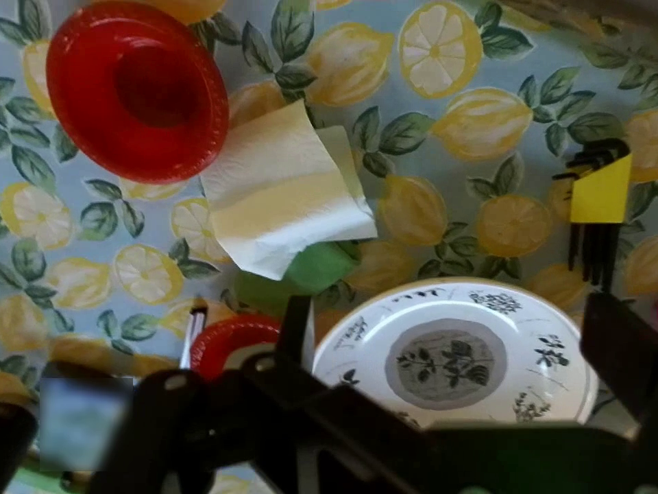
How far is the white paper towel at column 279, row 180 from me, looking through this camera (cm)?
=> Its depth is about 46.3 cm.
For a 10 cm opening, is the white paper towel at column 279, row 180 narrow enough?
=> nope
